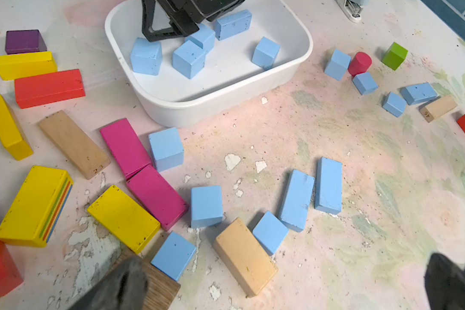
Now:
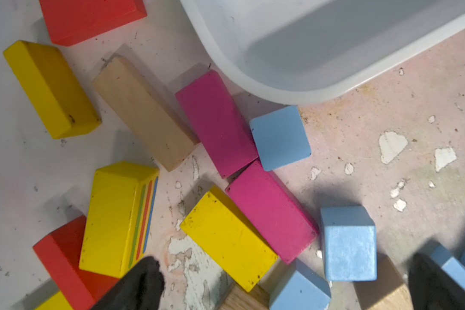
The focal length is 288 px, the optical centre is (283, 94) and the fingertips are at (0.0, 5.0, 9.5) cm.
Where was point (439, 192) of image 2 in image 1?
[260, 184]
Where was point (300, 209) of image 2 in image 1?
[176, 194]
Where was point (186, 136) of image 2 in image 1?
[102, 154]
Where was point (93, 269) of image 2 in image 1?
[9, 236]
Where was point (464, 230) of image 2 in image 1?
[276, 204]
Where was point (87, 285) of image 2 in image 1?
out of view
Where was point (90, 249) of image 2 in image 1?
[11, 220]
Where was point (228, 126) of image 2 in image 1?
[132, 146]
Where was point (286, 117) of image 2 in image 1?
[171, 132]
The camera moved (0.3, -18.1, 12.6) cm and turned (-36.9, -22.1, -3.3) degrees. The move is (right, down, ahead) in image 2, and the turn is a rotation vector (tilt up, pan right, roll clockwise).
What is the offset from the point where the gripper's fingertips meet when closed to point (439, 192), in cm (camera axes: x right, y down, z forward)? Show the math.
In image 1: (260, 184)
Lens distortion: small
With the camera's turn undone = (260, 184) rotated by (36.9, 22.1, 3.3) degrees = (379, -9)
Disparity in y = -9 - 192 = -201 px
Pixels from centre = -9 - 94 = -103 px
Depth = (focal length * move down - pixels from centre * move ahead) / disparity = (288 * (-18.1) - (-103) * 12.6) / (-201) = (-5212.8 - (-1297.8)) / (-201) = -3915 / (-201) = 19.5 cm
Right of the camera ≈ 10.6 cm
Down from the camera ≈ 6.2 cm
Offset = (right, down, depth) - fingertips = (10.6, 6.2, 19.5) - (0.0, 5.0, 9.5) = (10.6, 1.2, 10.0) cm
Between the fingers? no
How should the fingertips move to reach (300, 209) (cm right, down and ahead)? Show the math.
In image 1: (176, 194)
Lens distortion: small
With the camera's turn undone = (176, 194) rotated by (36.9, 22.1, 3.3) degrees = (296, -4)
Disparity in y = -4 - 209 = -213 px
Pixels from centre = -4 - 94 = -98 px
Depth = (focal length * move down - pixels from centre * move ahead) / disparity = (288 * (-18.1) - (-98) * 12.6) / (-213) = (-5212.8 - (-1234.8)) / (-213) = -3978 / (-213) = 18.7 cm
Right of the camera ≈ 1.1 cm
Down from the camera ≈ 7.0 cm
Offset = (right, down, depth) - fingertips = (1.1, 7.0, 18.7) - (0.0, 5.0, 9.5) = (1.1, 2.0, 9.2) cm
Between the fingers? no
